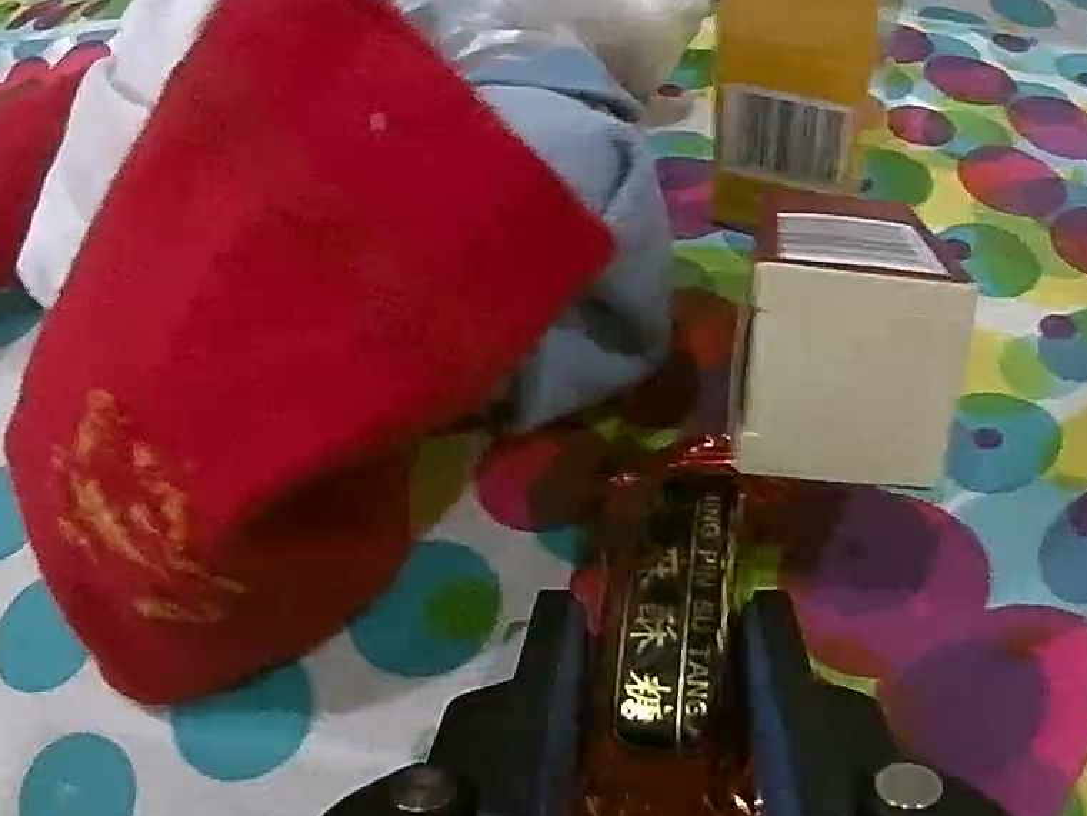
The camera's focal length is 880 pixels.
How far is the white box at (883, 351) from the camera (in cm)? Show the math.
True size ≈ 2.8 cm
Edge pixels: (745, 329), (965, 364)
Size in pixels = √((965 - 745)² + (364 - 329)²) = 223 px
Distance = focal length × true size / size in pixels = 880 × 2.8 / 223 = 11.0 cm
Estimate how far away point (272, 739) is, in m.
0.12
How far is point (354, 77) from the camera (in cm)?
10.1
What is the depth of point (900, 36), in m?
0.25
